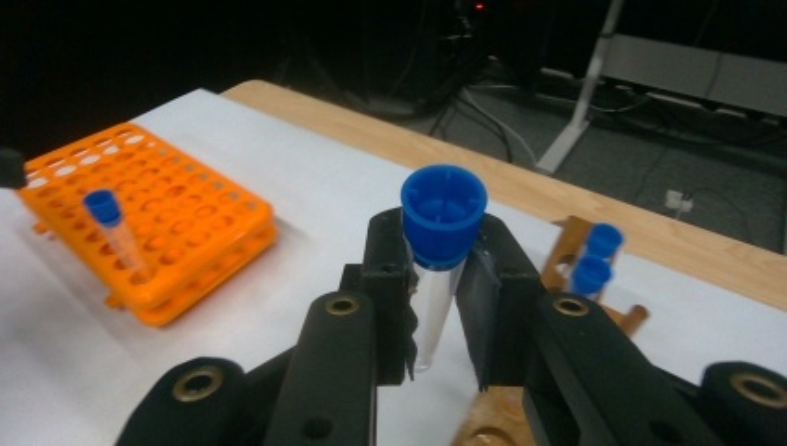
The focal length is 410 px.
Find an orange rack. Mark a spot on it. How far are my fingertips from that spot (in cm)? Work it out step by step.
Where the fingertips would meet: at (424, 246), depth ≈ 11.2 cm
Orange rack: at (149, 218), depth ≈ 32.6 cm
Ahead = object depth - fingertip depth = 32.6 - 11.2 = 21.4 cm
Right of the fingertips ≈ -20.7 cm
Down from the fingertips ≈ -1.0 cm
Total distance = √(ahead² + right² + down²) = √(21.4² + (-20.7)² + (-1.0)²) = 29.8 cm
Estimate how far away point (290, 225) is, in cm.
38.7
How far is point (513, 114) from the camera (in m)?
1.78
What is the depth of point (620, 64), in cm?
144.7
